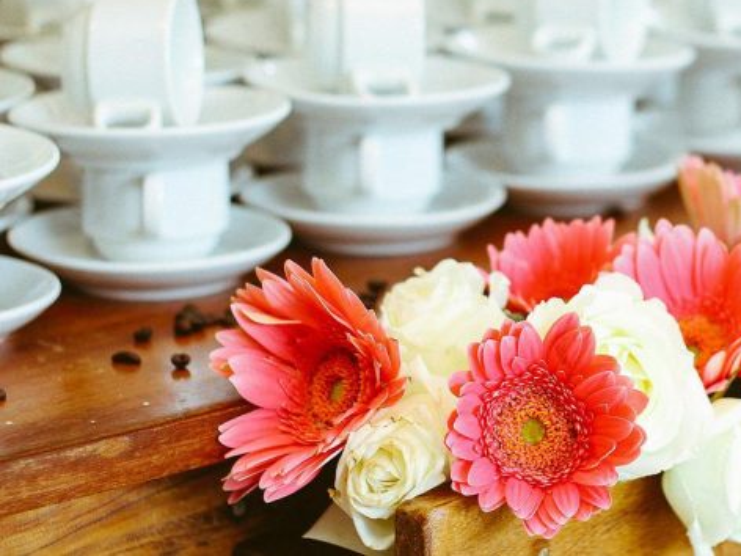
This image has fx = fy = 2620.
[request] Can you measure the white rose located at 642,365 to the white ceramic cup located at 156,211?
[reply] around 24.5 centimetres
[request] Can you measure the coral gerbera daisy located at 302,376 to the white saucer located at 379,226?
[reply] around 18.1 centimetres
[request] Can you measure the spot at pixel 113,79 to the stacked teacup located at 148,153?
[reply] around 3.5 centimetres
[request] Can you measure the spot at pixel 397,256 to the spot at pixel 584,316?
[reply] around 22.5 centimetres
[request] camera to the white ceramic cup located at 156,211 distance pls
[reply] around 113.2 centimetres
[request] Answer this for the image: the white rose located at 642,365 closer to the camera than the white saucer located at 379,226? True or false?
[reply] true
